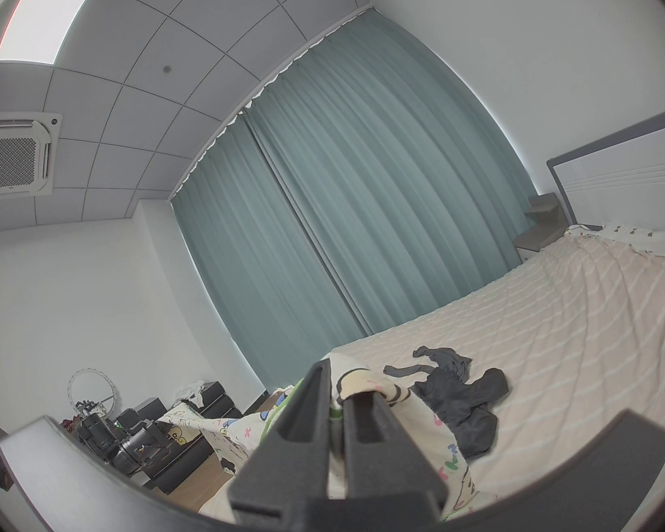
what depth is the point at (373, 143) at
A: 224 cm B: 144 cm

B

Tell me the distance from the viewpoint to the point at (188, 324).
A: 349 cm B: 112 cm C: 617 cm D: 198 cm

D

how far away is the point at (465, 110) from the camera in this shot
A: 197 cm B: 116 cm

B

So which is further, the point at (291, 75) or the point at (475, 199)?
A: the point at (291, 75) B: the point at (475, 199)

A

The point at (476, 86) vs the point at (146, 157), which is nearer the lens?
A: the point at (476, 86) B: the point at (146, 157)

A

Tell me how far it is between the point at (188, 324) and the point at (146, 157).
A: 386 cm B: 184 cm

B

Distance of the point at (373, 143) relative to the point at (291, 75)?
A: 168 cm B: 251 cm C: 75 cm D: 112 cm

D

